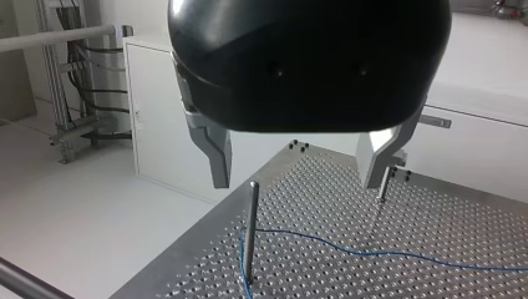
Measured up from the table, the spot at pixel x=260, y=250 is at 0 centimeters.
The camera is 39 centimeters above the table.
